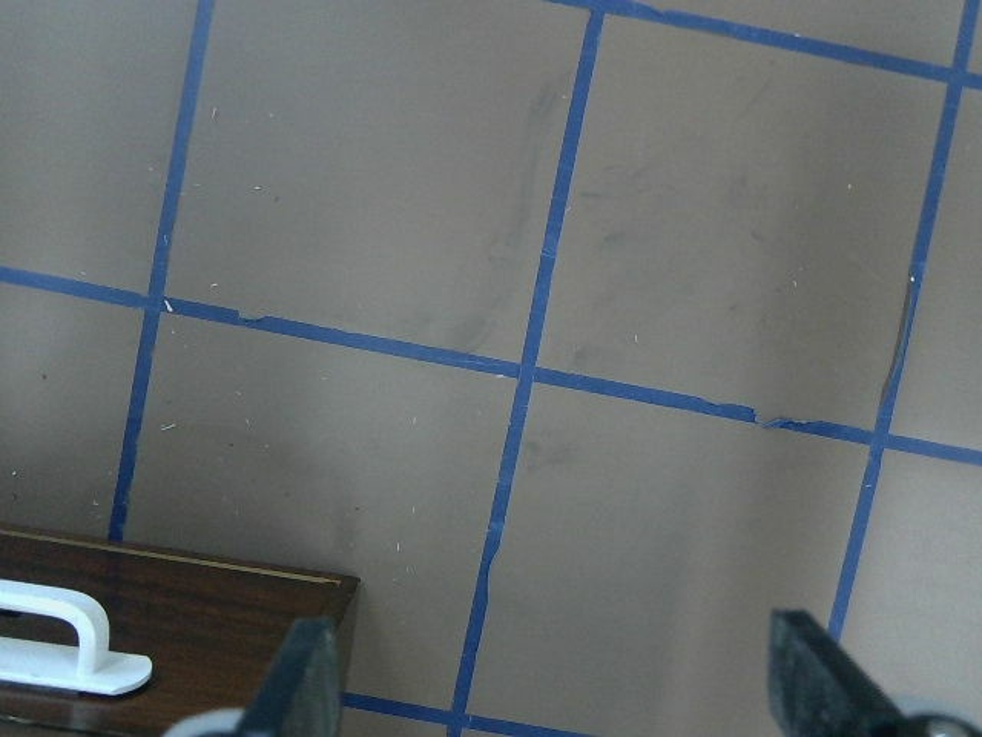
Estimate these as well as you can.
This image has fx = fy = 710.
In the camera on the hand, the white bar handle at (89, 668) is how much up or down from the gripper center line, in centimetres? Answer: Offset is 9.2 cm down.
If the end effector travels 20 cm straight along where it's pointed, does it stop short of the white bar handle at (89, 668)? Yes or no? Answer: No
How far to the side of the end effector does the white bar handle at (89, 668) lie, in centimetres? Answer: Best guess: 19.6 cm to the left.
